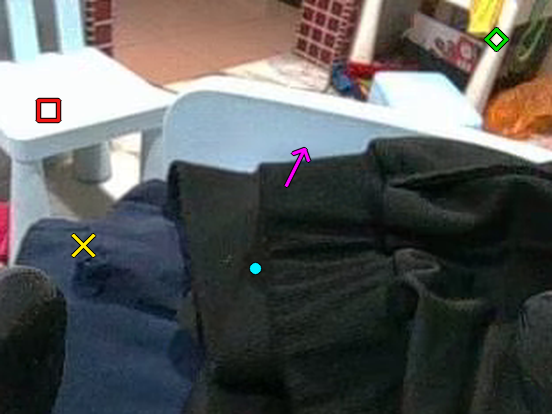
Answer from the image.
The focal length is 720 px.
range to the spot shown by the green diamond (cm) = 193.1
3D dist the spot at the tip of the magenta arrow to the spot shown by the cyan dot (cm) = 21.4
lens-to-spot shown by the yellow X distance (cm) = 36.1
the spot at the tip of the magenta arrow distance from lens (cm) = 51.6
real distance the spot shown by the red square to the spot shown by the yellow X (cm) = 88.3
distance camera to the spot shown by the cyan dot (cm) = 31.5
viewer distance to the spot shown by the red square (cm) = 118.1
